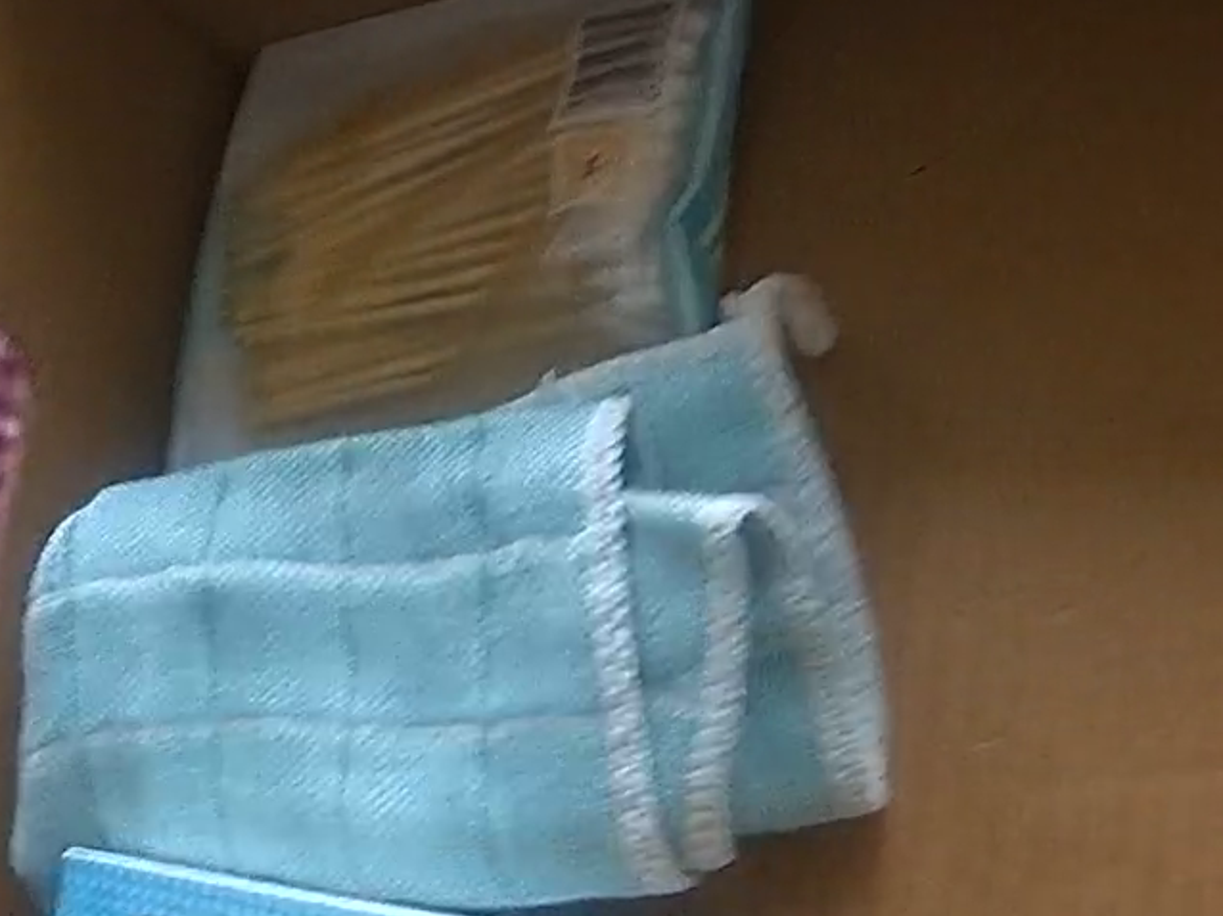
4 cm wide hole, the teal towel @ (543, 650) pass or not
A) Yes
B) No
B) No
